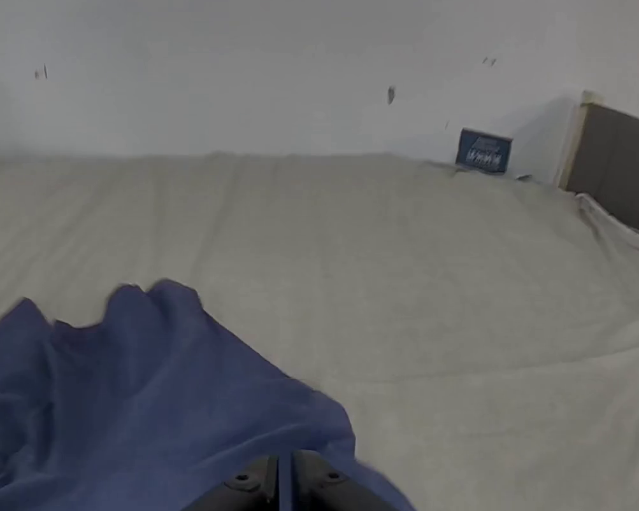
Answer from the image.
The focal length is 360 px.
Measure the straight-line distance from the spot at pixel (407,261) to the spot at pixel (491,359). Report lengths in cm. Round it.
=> 17 cm
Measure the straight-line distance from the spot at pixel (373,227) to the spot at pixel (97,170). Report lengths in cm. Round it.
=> 63 cm
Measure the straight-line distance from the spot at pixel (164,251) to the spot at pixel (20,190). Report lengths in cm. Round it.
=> 49 cm
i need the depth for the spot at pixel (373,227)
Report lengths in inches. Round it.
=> 20 in
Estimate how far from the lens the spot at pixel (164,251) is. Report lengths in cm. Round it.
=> 41 cm
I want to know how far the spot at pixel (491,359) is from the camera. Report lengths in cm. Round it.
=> 31 cm
